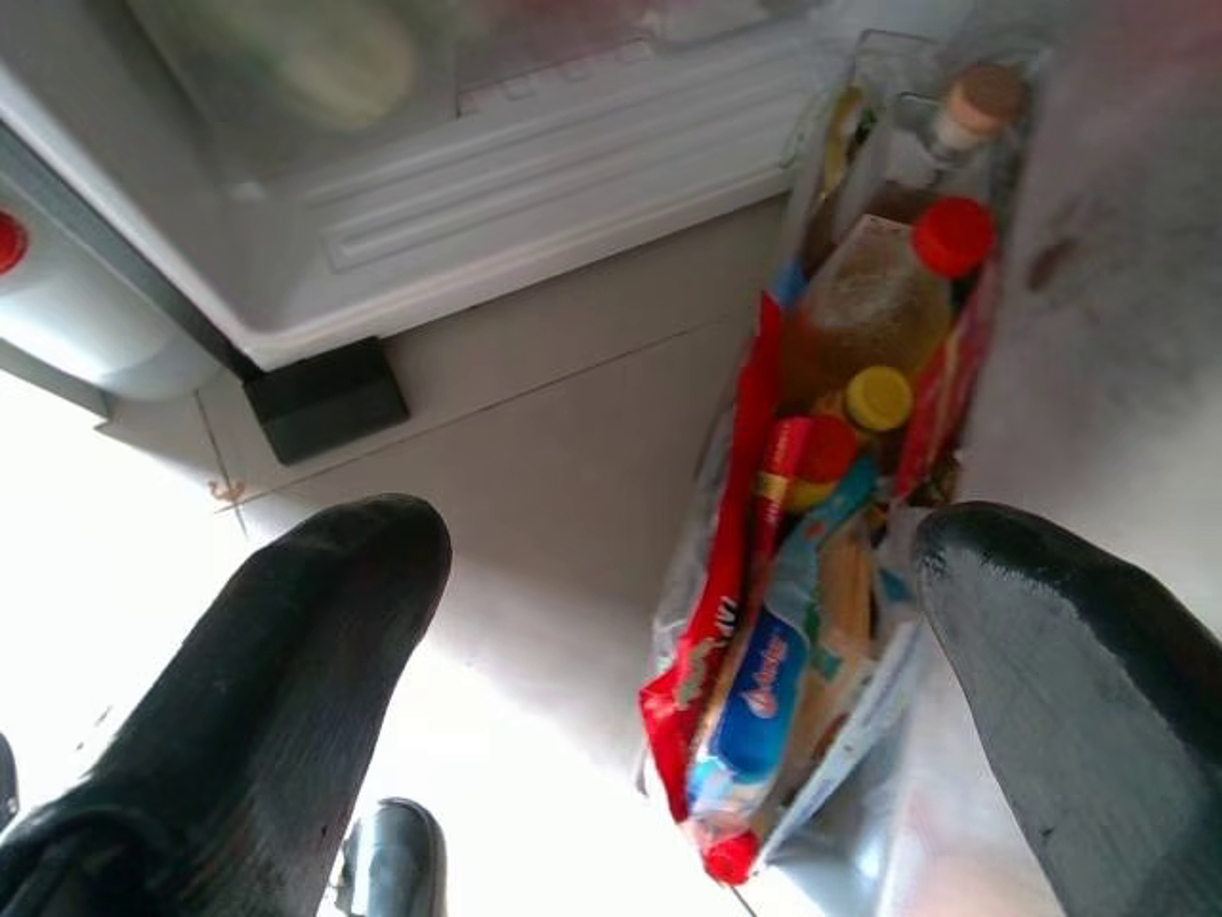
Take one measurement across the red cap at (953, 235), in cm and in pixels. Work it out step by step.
Physical span ~ 3.7 cm
Edges: (928, 210), (981, 263)
Span in the image = sqrt((981 - 928)**2 + (263 - 210)**2) = 75 px
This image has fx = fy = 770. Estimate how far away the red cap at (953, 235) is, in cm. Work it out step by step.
Depth = focal length * physical span / span in the image = 770 * 3.7 / 75 = 38.0 cm
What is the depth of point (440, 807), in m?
0.591
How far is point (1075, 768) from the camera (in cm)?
7.2
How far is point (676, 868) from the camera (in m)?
0.605
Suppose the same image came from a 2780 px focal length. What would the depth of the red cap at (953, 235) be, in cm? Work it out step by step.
Depth = focal length * physical span / span in the image = 2780 * 3.7 / 75 = 137.1 cm
